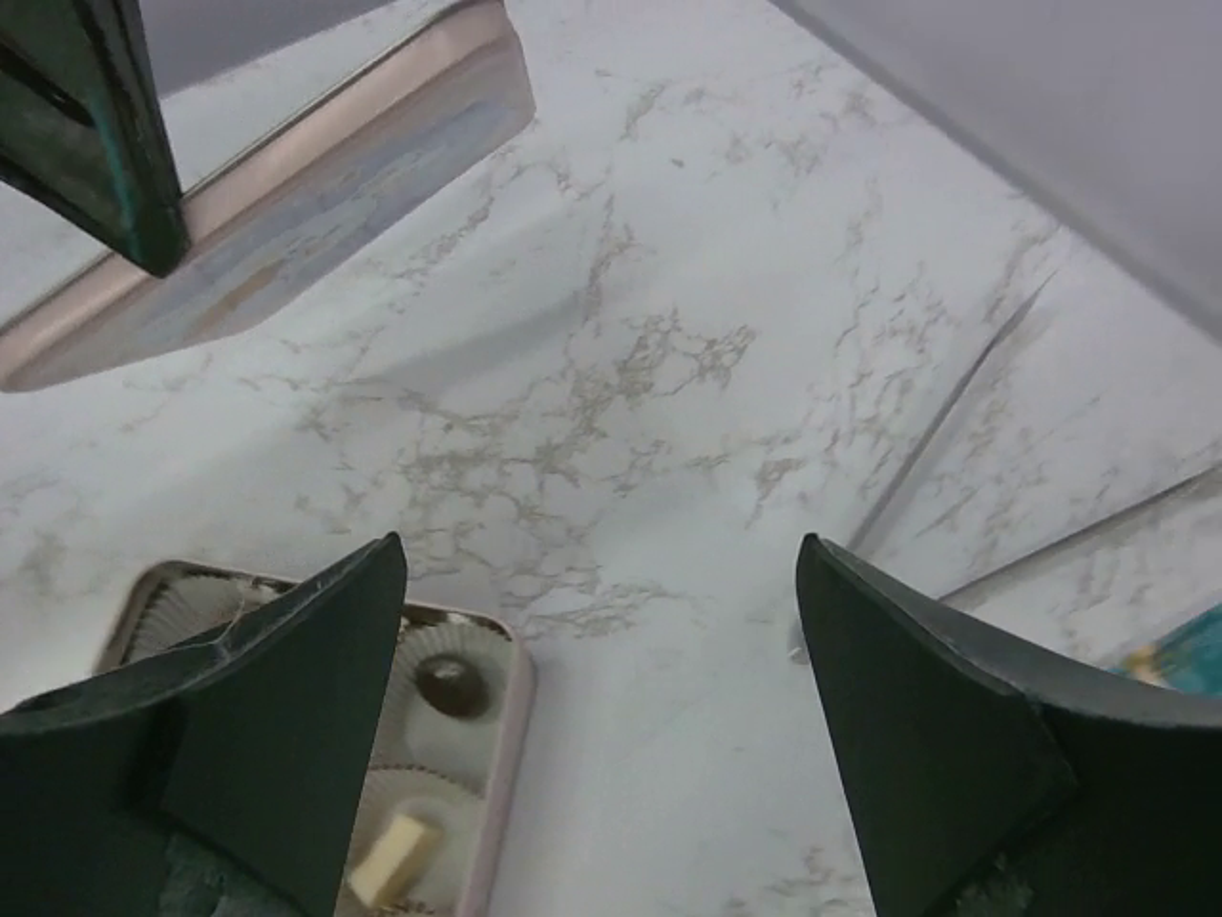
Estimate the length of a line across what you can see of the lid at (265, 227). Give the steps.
True size ≈ 16.9 cm
Edges: (42, 387), (520, 47)
Size in the image = √((520 - 42)² + (387 - 47)²) = 587 px
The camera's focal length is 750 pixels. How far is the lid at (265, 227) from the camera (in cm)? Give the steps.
Distance from the camera = focal length × true size / size in the image = 750 × 16.9 / 587 = 21.6 cm
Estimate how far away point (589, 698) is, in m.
0.358
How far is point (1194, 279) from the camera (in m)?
0.451
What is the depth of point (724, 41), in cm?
57.9
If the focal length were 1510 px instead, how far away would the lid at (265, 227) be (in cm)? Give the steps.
Distance from the camera = focal length × true size / size in the image = 1510 × 16.9 / 587 = 43.5 cm
